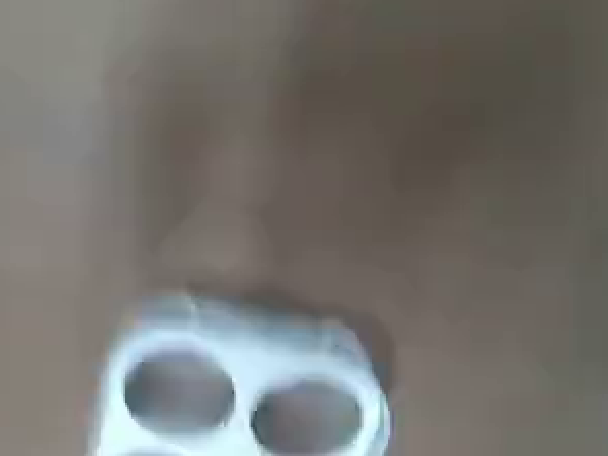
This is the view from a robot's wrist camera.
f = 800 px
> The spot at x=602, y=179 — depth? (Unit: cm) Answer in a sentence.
In this image, the depth of the spot at x=602, y=179 is roughly 29.1 centimetres.
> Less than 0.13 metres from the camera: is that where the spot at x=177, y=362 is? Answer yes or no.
No.
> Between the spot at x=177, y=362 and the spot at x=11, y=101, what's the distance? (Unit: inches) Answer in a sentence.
The distance of the spot at x=177, y=362 from the spot at x=11, y=101 is about 4.5 inches.
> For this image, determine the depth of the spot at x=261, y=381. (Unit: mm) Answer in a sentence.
Measured from the camera, the spot at x=261, y=381 is 273 millimetres away.
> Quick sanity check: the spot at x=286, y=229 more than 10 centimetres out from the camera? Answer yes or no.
Yes.
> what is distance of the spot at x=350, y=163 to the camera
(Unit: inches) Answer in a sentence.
The z-distance from the camera to the spot at x=350, y=163 is 11.1 inches.
